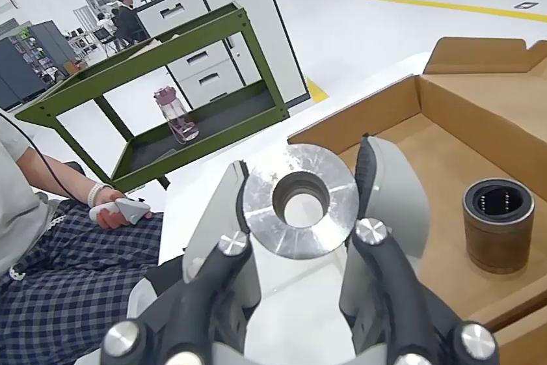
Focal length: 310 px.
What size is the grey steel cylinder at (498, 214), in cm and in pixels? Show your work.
True size ≈ 8.3 cm
Edge pixels: (498, 178), (498, 273)
Apparent size = 273 − 178 = 95 px
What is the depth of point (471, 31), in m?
2.033
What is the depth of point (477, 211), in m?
0.245
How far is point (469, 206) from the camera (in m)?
0.250
